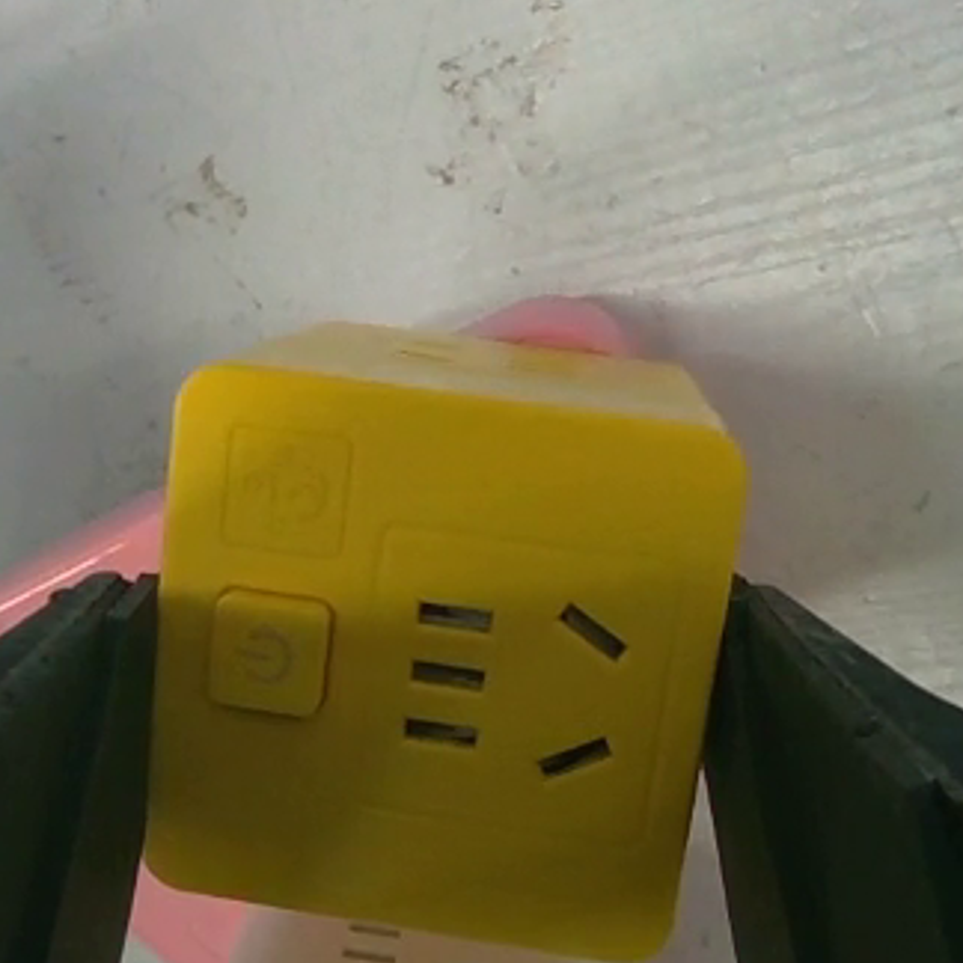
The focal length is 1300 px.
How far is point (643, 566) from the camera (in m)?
0.129
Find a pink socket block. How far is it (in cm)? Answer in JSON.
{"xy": [173, 925], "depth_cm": 21.5}
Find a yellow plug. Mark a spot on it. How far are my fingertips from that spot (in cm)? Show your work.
Where the fingertips would meet: at (430, 599), depth: about 14.9 cm
Yellow plug: at (453, 500), depth: about 12.9 cm
Ahead = object depth - fingertip depth = 12.9 - 14.9 = -2.0 cm
Right of the fingertips: about 0.3 cm
Down from the fingertips: about -1.2 cm
Distance = sqrt(ahead^2 + right^2 + down^2) = sqrt((-2.0)^2 + 0.3^2 + (-1.2)^2) = 2.4 cm
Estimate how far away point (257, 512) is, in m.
0.132
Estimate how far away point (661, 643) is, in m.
0.130
